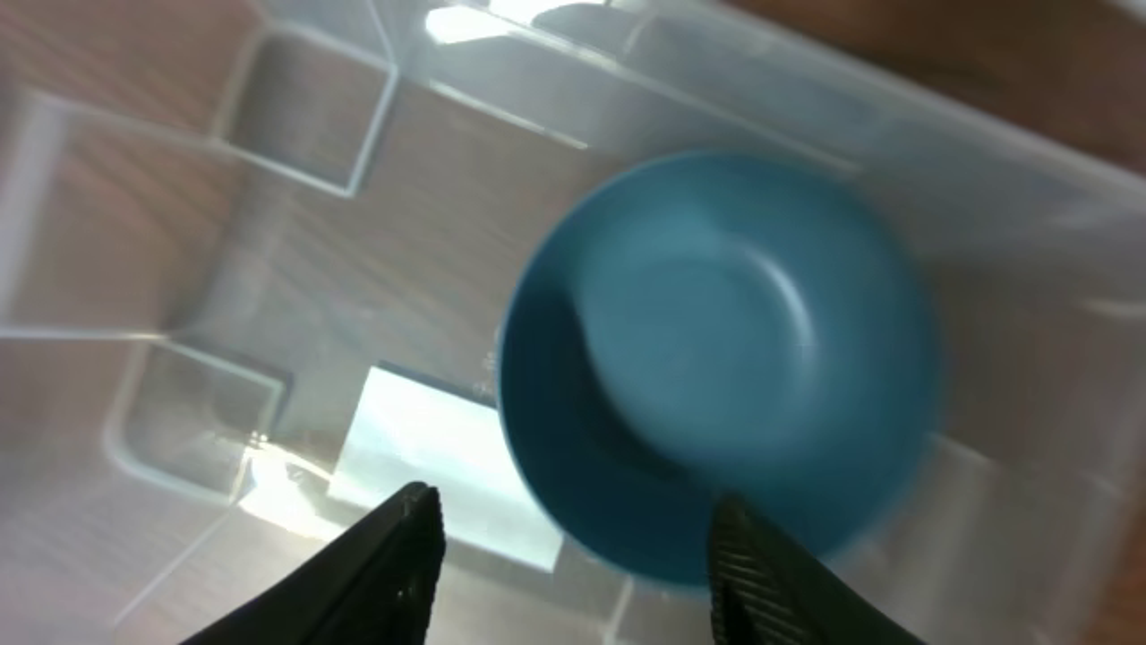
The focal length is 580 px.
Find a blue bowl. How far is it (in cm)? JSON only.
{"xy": [718, 361], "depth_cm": 25.8}
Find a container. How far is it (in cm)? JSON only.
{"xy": [264, 244], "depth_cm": 29.5}
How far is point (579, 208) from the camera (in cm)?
21.9
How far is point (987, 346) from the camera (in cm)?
30.9
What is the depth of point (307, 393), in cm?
29.9
